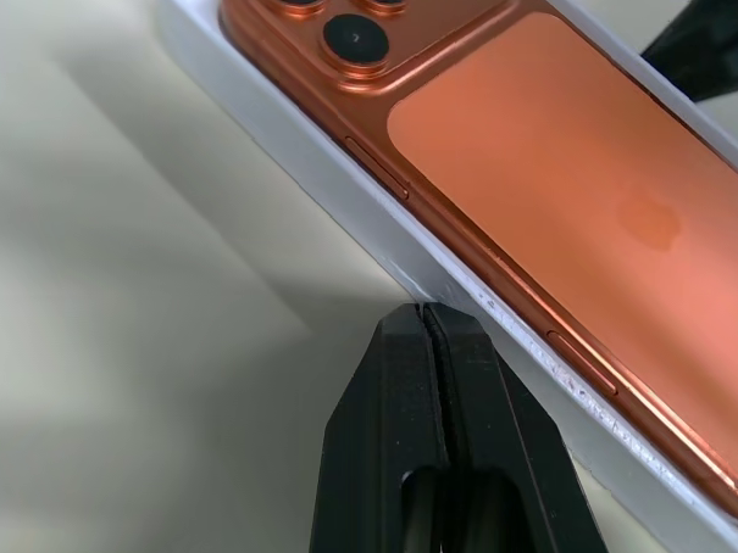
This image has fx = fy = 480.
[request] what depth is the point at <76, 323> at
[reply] 8.7 centimetres.
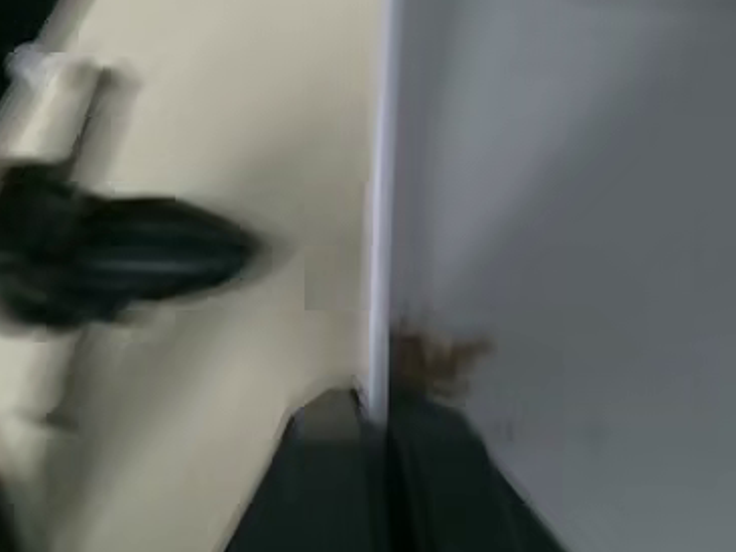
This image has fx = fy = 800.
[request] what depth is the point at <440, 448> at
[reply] 7.5 centimetres.
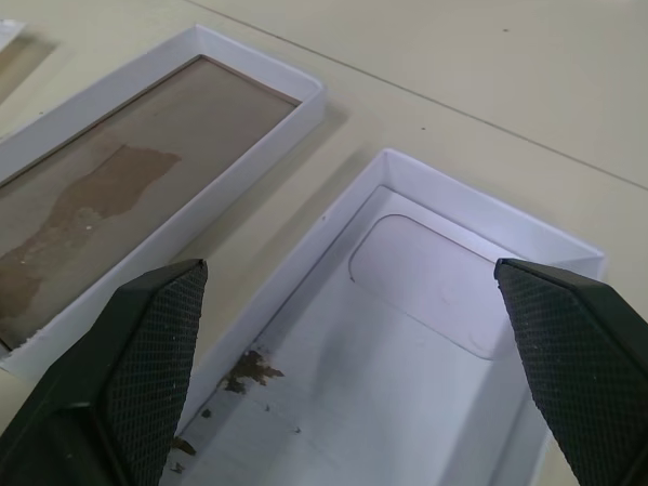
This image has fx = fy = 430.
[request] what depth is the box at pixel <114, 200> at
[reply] 19.6 centimetres.
